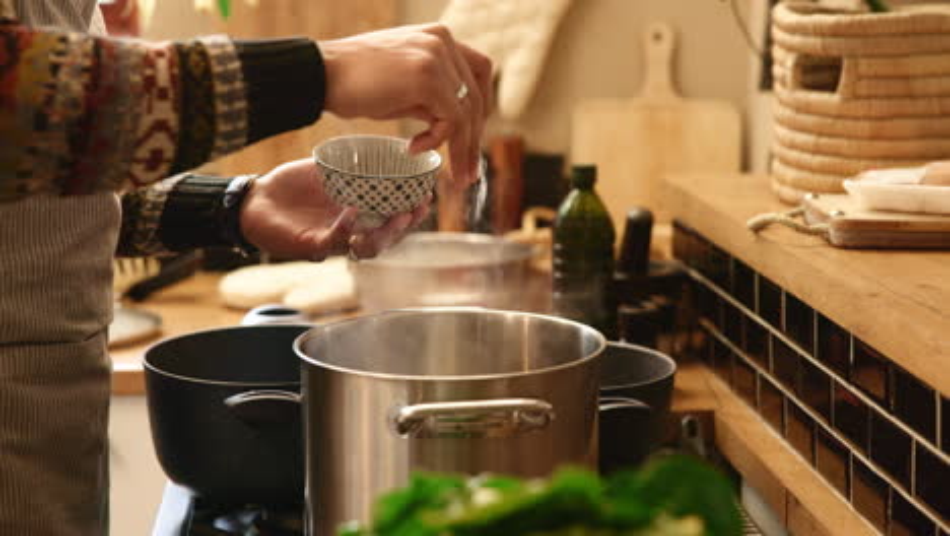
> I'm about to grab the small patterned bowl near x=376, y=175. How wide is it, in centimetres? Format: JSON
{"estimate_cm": 10.1}
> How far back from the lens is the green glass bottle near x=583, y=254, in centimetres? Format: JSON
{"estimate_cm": 251.1}
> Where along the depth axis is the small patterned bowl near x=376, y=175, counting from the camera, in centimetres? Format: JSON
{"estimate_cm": 193.2}
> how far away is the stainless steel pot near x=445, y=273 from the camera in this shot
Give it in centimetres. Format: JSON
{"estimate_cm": 273.2}
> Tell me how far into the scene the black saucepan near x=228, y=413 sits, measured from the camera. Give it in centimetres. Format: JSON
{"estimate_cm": 198.0}
